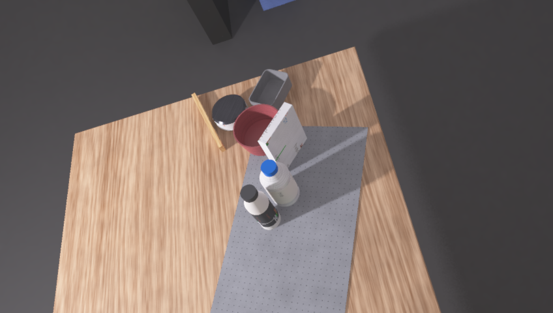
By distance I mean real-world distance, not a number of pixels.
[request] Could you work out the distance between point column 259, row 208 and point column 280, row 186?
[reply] 58 millimeters.
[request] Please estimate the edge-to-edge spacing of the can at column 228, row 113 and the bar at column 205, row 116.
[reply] 10 millimeters.
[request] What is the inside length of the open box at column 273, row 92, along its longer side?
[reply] 93 millimeters.
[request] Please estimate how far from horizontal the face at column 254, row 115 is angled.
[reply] 81 deg.
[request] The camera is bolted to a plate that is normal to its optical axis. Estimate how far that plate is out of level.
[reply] 34 deg.
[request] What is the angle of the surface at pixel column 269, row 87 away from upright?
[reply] 89 deg.
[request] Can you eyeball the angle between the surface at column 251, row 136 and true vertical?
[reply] 90 deg.
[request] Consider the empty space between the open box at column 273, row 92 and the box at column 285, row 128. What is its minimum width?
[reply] 89 millimeters.
